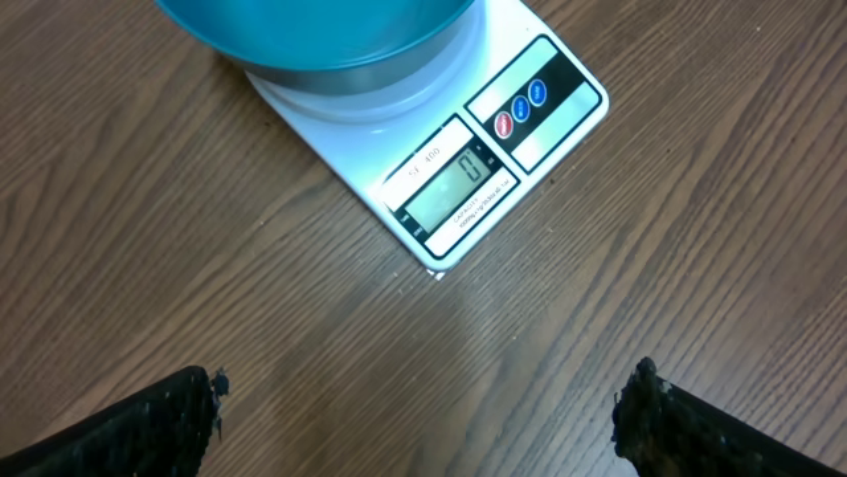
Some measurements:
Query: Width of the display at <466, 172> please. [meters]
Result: Probably around 0.021 m.
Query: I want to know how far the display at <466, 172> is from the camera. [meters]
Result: It's 0.250 m away.
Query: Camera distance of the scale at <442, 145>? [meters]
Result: I'd say 0.249 m.
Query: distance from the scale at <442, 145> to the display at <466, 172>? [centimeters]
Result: It comes to 2.1 cm.
